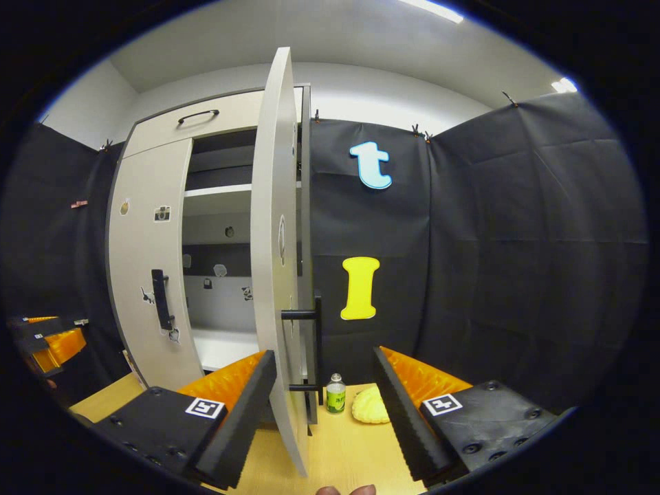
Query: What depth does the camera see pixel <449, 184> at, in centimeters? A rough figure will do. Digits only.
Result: 43
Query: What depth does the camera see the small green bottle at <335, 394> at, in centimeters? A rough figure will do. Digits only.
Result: 25
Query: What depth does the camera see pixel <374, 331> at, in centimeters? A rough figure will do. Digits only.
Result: 45
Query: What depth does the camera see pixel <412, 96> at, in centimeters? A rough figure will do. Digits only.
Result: 65
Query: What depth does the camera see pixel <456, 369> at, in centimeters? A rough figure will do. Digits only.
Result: 35
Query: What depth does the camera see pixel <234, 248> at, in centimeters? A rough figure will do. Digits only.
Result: 32
